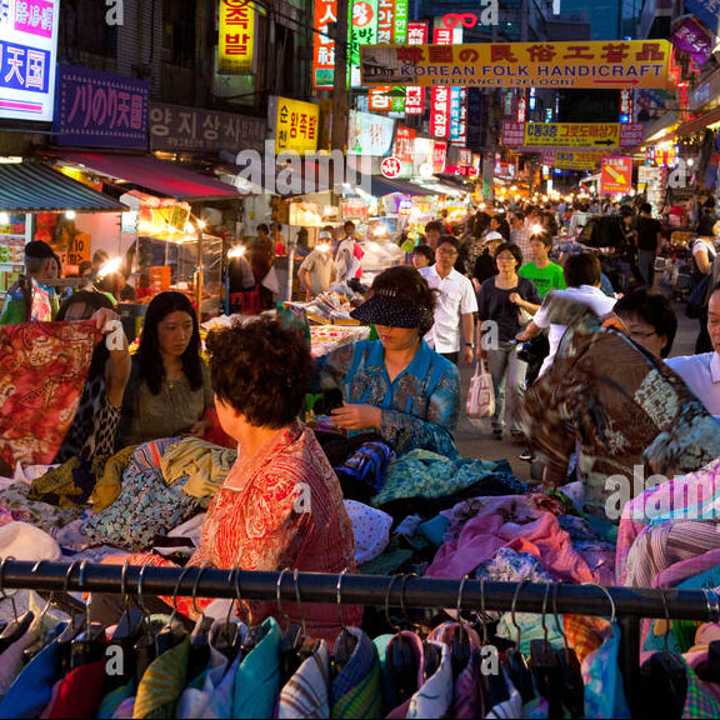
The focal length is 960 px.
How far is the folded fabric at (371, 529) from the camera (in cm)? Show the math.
Opposite edges: (357, 501), (357, 566)
Physical span ≈ 25.7 cm
Span in pixels = 566 - 501 = 65 px
Depth = focal length × physical span / span in pixels = 960 × 25.7 / 65 = 379.6 cm
